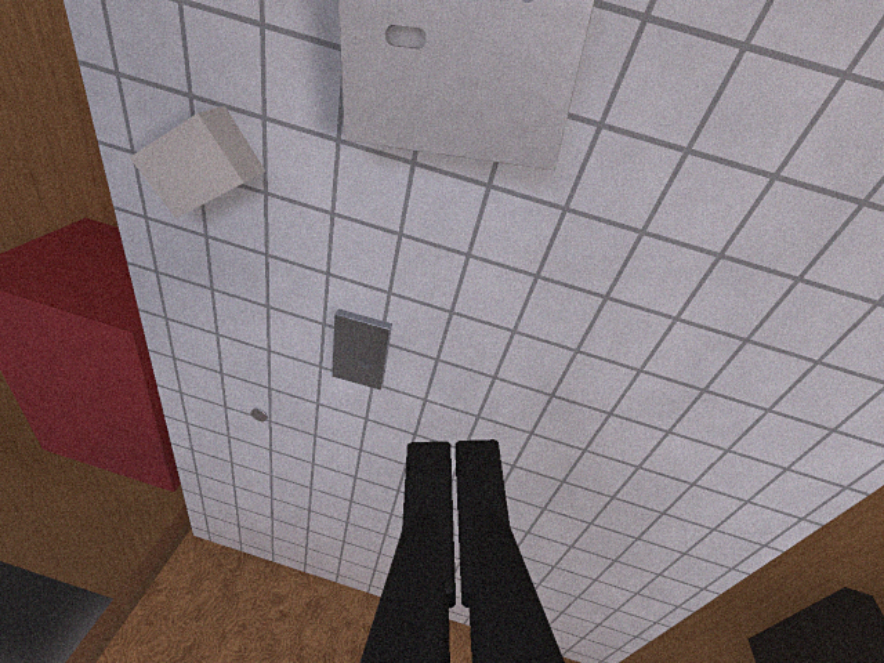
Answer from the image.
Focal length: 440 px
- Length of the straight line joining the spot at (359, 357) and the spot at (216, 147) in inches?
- 8 inches
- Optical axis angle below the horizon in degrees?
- 53 degrees
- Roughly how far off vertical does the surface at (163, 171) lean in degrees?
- 90 degrees
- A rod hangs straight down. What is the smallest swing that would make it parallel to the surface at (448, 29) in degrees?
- 90 degrees
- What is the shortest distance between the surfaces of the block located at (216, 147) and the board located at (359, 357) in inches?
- 5 inches
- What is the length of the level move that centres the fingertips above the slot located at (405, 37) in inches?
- 4 inches
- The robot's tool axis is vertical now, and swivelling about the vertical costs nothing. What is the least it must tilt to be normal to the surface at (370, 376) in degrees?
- 0 degrees
